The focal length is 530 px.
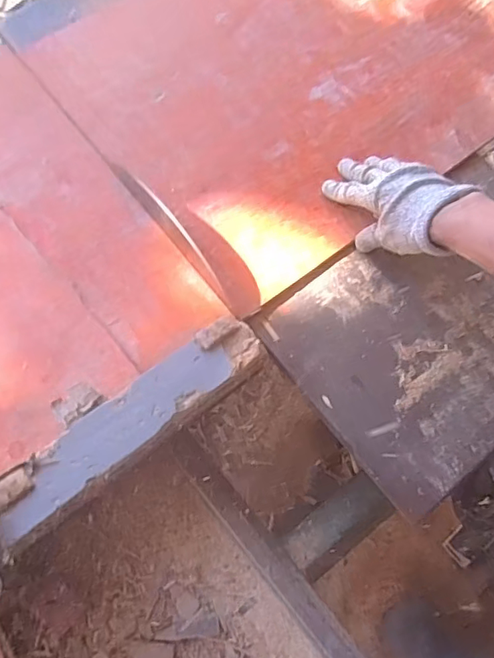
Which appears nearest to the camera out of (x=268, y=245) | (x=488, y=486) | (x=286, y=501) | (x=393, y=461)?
(x=393, y=461)

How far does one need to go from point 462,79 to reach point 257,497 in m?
0.846

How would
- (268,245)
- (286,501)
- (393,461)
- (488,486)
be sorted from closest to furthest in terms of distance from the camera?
(393,461) < (268,245) < (488,486) < (286,501)

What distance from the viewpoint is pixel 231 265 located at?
1.986 feet

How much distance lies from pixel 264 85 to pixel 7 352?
0.442 m

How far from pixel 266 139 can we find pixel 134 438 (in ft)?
1.289

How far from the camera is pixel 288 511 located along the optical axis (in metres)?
1.119

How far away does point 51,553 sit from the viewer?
0.578m

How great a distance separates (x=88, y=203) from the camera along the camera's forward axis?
0.618 meters

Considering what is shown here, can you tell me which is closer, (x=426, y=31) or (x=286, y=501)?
(x=426, y=31)

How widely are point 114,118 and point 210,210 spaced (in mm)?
164

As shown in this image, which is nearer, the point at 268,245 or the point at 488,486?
the point at 268,245

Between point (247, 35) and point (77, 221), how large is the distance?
0.329 metres

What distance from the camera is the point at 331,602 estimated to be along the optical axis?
1.104 metres

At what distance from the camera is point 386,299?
2.041 feet

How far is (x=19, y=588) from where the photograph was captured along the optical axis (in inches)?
22.41

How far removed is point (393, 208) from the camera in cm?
54.5

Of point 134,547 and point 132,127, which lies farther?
point 132,127

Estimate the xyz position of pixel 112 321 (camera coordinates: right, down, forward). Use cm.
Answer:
(-14.5, -0.7, 58.0)

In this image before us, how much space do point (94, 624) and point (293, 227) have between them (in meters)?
0.500

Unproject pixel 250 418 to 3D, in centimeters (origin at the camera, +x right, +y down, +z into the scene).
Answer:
(0.9, 20.1, 115.3)

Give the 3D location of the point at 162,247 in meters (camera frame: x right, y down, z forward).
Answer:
(-0.093, -0.089, 0.601)

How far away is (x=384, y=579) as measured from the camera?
1.128 meters
